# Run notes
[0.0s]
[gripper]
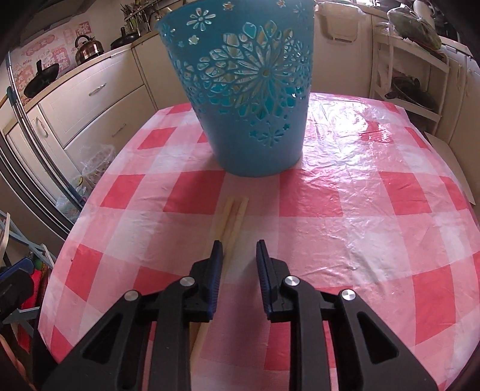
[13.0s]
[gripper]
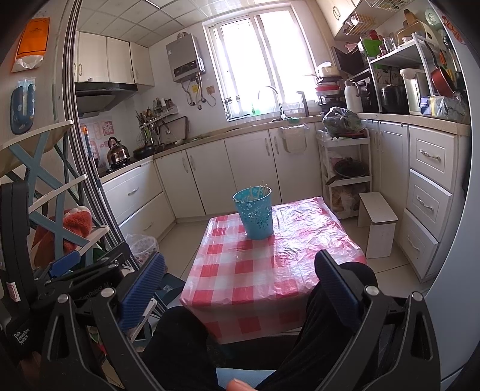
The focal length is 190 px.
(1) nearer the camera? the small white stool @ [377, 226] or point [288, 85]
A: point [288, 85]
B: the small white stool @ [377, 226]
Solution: B
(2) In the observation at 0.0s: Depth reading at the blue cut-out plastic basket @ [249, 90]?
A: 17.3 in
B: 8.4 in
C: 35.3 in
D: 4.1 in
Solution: D
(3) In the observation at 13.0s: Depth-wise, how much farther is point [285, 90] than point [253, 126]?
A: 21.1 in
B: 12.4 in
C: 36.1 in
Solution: B
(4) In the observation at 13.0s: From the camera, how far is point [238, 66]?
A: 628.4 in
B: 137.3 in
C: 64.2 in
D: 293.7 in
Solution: C
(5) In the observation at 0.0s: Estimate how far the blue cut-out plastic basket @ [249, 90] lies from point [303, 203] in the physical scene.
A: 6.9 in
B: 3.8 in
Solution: B
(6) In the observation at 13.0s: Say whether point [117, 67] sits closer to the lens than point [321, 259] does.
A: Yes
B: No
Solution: B
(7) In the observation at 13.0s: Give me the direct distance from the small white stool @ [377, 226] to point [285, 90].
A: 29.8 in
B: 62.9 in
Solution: B
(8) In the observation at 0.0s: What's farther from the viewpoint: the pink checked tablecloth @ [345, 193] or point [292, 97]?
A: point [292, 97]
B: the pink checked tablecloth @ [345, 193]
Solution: B
